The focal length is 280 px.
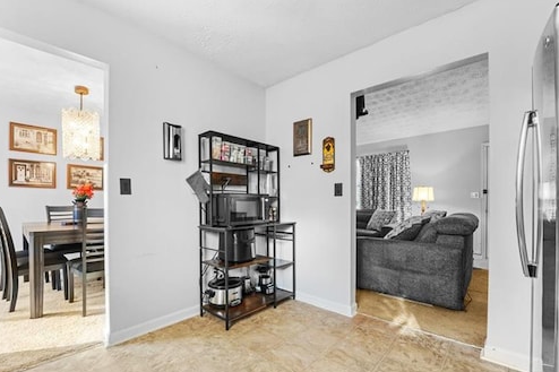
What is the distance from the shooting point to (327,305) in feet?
8.35

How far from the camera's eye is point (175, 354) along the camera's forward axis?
1682 mm

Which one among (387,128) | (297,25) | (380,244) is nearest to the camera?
(297,25)

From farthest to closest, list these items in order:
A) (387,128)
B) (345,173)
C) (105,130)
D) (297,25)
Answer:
(387,128)
(345,173)
(297,25)
(105,130)

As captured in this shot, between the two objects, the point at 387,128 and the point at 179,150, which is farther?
the point at 387,128

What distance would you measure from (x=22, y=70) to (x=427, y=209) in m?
6.45

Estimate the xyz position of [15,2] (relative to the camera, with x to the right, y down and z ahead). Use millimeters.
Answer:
(-1491, -1029, 1488)

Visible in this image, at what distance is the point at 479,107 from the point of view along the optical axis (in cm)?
420

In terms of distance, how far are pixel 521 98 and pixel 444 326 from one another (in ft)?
5.56

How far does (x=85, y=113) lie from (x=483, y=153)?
19.4 feet

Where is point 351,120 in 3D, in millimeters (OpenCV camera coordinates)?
(619, -571, 2548)

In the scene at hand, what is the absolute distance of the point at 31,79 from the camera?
2.75m

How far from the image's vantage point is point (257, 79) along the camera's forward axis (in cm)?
298

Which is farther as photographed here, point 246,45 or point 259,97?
point 259,97

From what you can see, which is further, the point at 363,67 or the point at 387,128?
the point at 387,128

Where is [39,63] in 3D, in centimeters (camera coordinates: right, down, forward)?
(-227, -115, 247)

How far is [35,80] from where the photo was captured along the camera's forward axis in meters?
2.78

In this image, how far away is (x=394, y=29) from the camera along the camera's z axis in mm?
2252

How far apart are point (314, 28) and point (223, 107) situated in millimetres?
1036

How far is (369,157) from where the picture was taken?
256 inches

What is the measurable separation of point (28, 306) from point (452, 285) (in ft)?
12.8

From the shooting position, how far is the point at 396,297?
290 cm

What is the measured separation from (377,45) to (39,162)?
442 cm
